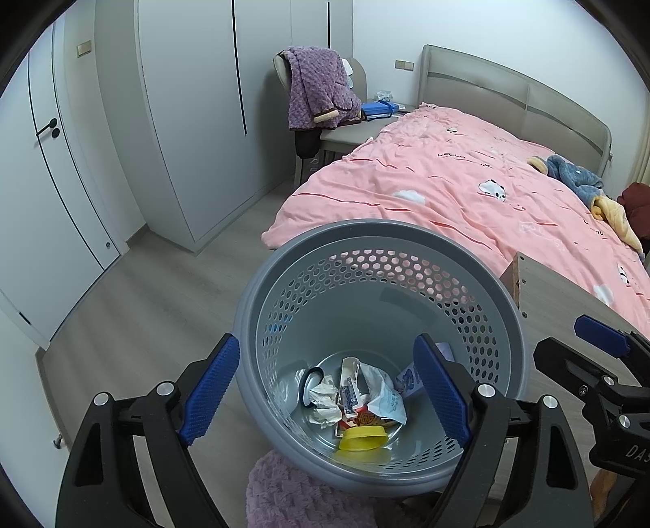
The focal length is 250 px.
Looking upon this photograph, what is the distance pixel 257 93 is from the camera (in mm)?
1058

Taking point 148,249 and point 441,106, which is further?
point 441,106

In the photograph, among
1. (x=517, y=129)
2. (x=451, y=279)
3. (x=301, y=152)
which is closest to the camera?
(x=451, y=279)

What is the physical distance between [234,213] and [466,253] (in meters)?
1.351

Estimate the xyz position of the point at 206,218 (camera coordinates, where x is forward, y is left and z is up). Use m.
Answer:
(1.180, 0.626, 0.310)

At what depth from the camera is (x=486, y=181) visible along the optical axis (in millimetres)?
584

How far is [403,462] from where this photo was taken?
0.563ft

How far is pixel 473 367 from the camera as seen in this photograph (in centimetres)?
24.0

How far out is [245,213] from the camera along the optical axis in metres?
1.440

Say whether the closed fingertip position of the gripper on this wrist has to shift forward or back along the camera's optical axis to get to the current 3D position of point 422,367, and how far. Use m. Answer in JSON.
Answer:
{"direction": "back", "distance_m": 0.035}

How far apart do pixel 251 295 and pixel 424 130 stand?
3.796 feet

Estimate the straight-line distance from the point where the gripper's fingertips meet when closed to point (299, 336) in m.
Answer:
0.191

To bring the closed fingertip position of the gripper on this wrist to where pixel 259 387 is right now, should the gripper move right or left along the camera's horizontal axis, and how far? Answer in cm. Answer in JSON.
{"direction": "left", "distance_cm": 4.4}

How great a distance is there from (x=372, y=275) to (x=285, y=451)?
9.45 inches

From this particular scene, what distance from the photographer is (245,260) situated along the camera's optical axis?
1.179 m

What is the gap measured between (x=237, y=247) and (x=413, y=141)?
3.207ft

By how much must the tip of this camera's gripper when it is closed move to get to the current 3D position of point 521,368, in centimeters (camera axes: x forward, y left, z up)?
(2.8, -17.1, -4.5)

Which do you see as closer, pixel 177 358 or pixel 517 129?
pixel 177 358

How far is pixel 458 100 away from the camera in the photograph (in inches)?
56.93

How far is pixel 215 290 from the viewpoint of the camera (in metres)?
1.061

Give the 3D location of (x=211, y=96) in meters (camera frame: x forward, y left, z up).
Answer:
(0.837, 0.530, 0.830)

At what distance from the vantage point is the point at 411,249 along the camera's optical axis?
28.3 centimetres

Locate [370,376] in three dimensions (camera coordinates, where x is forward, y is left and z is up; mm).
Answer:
(368, -70, -156)

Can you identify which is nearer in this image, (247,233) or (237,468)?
(237,468)

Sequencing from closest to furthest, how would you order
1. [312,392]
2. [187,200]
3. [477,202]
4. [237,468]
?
[312,392] → [477,202] → [237,468] → [187,200]

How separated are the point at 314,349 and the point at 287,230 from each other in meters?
0.294

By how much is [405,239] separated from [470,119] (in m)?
1.740
